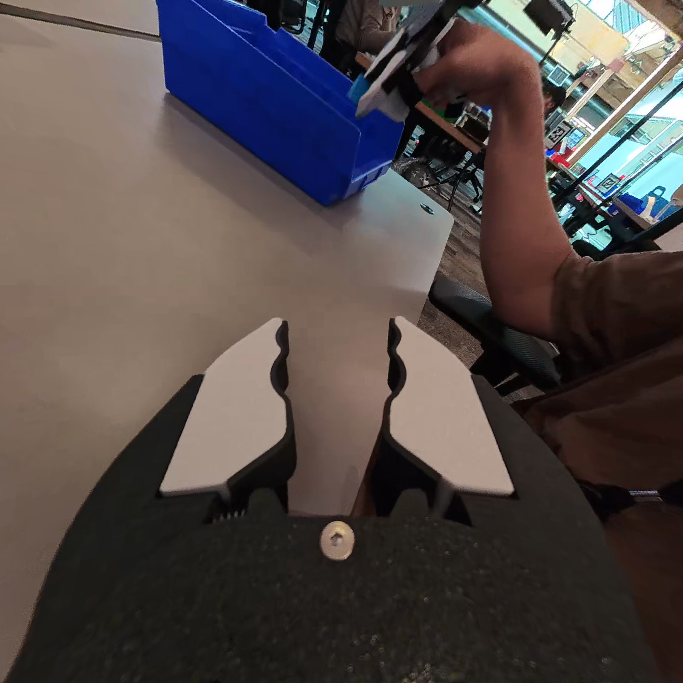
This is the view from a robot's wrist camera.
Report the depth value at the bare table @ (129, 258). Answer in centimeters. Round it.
21 centimeters.
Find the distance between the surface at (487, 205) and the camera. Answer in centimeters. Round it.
Roughly 37 centimeters.
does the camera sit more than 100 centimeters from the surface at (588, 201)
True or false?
true
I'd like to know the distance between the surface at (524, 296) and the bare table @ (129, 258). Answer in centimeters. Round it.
Estimated: 42 centimeters.
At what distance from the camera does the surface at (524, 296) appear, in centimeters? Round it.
37 centimeters, roughly.
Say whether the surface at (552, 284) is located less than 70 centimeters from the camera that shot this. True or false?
true
